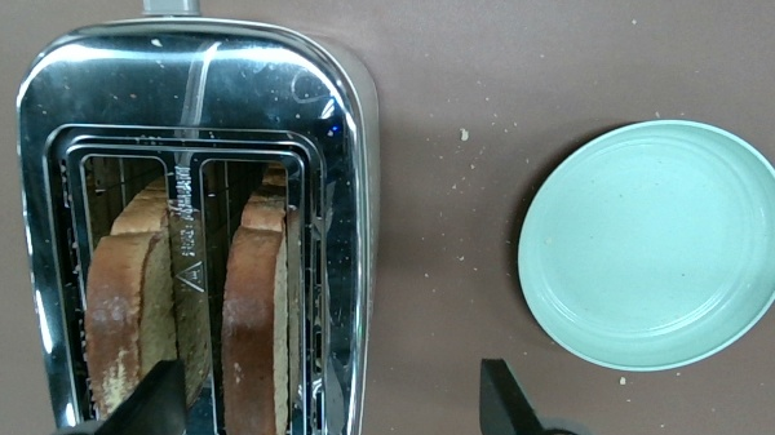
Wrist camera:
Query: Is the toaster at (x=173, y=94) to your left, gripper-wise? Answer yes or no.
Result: yes
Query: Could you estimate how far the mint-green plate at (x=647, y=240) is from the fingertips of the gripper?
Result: Close to 31.9 centimetres.
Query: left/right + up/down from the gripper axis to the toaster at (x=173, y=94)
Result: It's 6.7 centimetres to the left and 9.3 centimetres up in the gripper's frame.
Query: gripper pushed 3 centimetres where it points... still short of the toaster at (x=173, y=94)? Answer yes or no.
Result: yes
